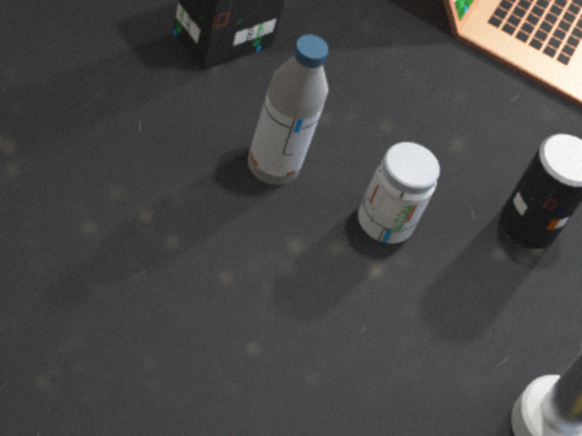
camera-nearest of the spot at pixel (443, 340) and the spot at pixel (452, 15)	The spot at pixel (443, 340).
lens-to-jar at (398, 192) distance	45 inches.
the bottle at (290, 113) z-depth	44 inches.
measured depth of the spot at pixel (450, 193)	50 inches.
the spot at pixel (376, 178) z distance from camera	46 inches.
